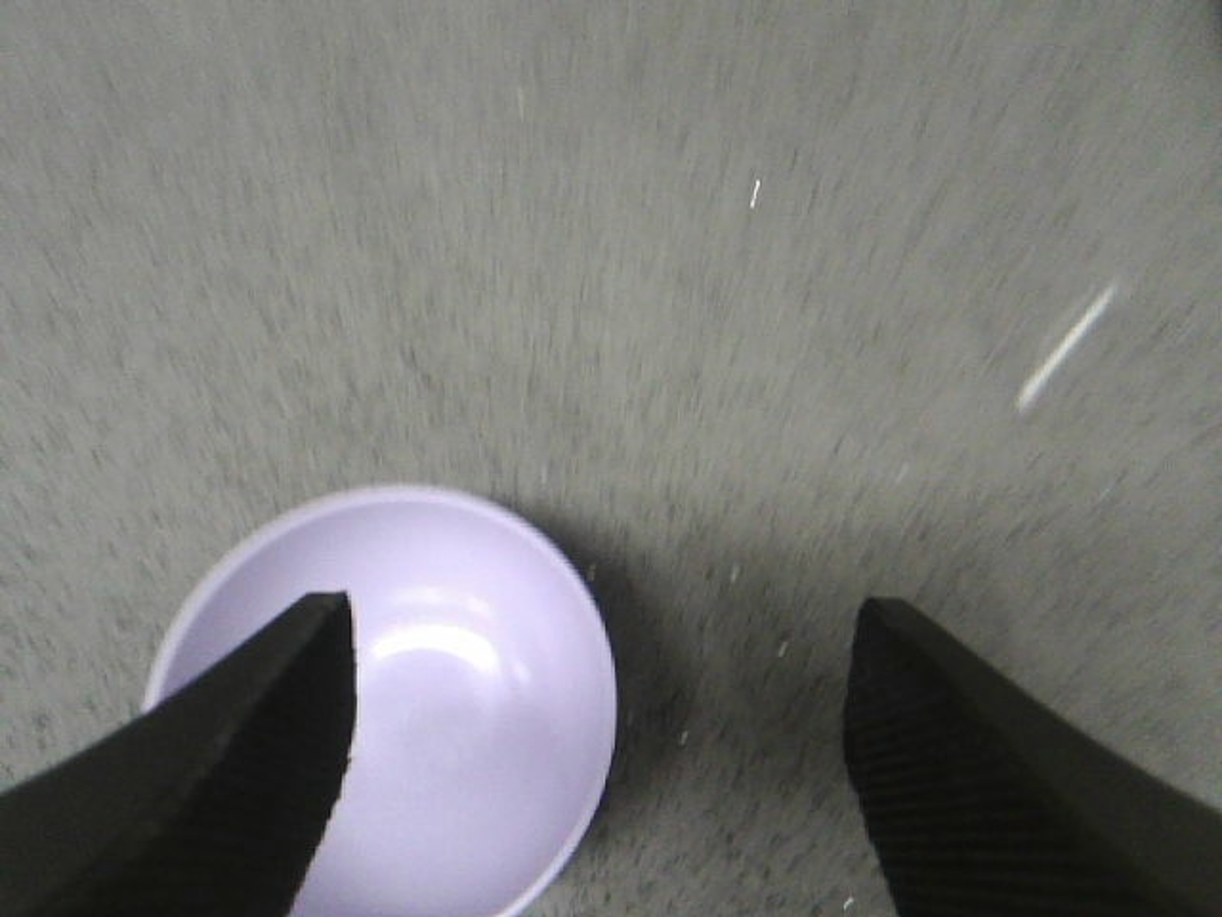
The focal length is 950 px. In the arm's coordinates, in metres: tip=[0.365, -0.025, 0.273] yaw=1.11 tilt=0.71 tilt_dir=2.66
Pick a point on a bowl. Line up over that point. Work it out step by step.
Bowl: pixel (485, 673)
Spot straight below the gripper: (578, 724)
Gap right in the picture: about -0.030 m
Gap up in the picture: about 0.016 m
Picture right, in the arm's axes = (cos(yaw), sin(yaw)) = (cos(1.11), sin(1.11)) = (0.445, 0.896)
Picture up, in the arm's axes = (-sin(yaw), cos(yaw)) = (-0.896, 0.445)
Move = gap right * picture right + gap up * picture up = -0.030 * (0.445, 0.896) + 0.016 * (-0.896, 0.445) = (-0.028, -0.020) m
New position = tip + move = (0.365, -0.025) + (-0.028, -0.020) = (0.337, -0.045) m
Length of the move = sqrt((-0.028)^2 + (-0.020)^2) = 0.034 m
Lined up already (within 0.02 m)? 0.034 >= 0.02, so no
